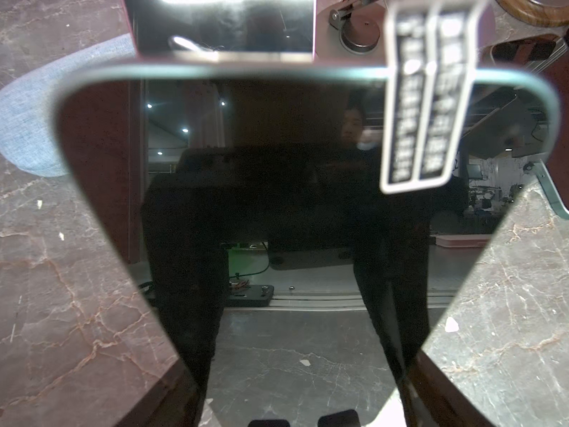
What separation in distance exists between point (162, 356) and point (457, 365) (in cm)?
18.3

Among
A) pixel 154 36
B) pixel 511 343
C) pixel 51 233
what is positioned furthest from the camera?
pixel 51 233

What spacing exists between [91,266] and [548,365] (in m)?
0.302

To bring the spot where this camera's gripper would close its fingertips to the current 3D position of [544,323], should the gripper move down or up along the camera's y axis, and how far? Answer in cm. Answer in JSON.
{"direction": "down", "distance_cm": 1.8}

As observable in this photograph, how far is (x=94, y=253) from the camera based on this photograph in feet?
0.557

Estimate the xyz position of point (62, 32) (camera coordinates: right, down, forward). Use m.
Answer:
(-0.188, -0.144, 0.217)

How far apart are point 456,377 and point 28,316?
0.269 metres

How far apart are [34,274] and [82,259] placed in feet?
0.096

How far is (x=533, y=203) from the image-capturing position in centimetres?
16.8

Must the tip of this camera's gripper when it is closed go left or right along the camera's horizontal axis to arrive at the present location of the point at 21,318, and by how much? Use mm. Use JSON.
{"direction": "left", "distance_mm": 168}

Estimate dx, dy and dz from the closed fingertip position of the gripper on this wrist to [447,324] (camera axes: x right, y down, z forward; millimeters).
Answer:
(101, 18, 56)

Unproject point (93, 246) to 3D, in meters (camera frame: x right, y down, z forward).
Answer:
(-0.127, 0.021, 0.171)

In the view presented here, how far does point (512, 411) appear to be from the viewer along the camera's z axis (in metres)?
0.138

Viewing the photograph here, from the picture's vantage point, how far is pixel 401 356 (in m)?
0.057

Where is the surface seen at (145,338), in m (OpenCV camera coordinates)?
(-0.085, 0.072, 0.156)

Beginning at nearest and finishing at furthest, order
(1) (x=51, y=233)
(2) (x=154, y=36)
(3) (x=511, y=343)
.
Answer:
1. (2) (x=154, y=36)
2. (3) (x=511, y=343)
3. (1) (x=51, y=233)

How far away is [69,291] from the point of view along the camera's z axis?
16.4cm

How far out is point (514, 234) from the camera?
163 millimetres

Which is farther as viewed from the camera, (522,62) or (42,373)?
(522,62)

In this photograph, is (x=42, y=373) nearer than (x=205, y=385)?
No

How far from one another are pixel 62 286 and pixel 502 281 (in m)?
0.292

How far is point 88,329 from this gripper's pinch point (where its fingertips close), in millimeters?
143

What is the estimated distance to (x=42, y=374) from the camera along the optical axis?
0.153 m

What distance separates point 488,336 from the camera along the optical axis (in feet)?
0.485

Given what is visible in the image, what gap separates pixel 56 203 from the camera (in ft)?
0.587

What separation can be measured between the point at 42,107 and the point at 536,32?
1.317 ft
